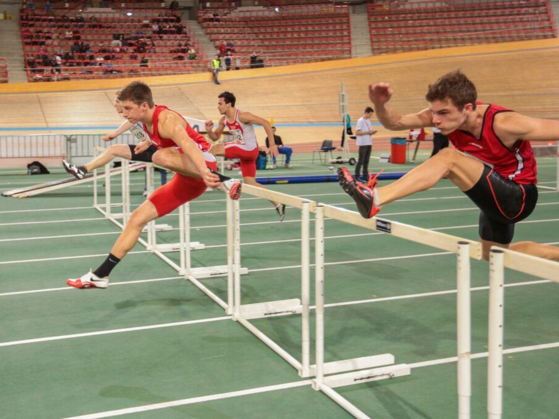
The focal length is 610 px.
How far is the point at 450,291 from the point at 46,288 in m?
4.55

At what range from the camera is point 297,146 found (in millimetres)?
28810

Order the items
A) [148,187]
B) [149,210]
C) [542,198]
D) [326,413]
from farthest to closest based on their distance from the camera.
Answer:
[542,198], [148,187], [149,210], [326,413]

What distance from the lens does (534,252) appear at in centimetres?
462

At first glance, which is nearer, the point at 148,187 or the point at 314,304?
the point at 314,304

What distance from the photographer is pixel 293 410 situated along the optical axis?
12.8 ft

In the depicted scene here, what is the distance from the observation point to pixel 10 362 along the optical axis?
15.5ft

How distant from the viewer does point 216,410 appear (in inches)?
154

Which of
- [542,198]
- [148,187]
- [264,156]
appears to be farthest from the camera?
[264,156]

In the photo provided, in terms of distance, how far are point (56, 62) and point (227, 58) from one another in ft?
30.6

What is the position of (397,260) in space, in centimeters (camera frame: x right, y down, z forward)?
(156, 68, 804)

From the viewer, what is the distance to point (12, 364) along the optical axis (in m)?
4.71

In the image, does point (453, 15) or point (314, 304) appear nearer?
point (314, 304)

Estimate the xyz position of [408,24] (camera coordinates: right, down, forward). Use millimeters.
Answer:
(8550, -12280, 40268)

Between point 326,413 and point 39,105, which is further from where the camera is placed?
point 39,105

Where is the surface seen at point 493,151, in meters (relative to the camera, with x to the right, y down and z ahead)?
(1.46, -0.40, 4.17)

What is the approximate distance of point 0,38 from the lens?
33.6 metres

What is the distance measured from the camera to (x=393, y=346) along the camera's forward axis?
5.02 m

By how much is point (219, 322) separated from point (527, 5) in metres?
41.3

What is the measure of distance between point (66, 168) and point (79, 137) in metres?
13.9

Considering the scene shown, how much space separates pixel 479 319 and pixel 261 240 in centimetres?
444

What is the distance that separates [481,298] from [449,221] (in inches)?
189

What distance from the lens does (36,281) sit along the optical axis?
722 centimetres
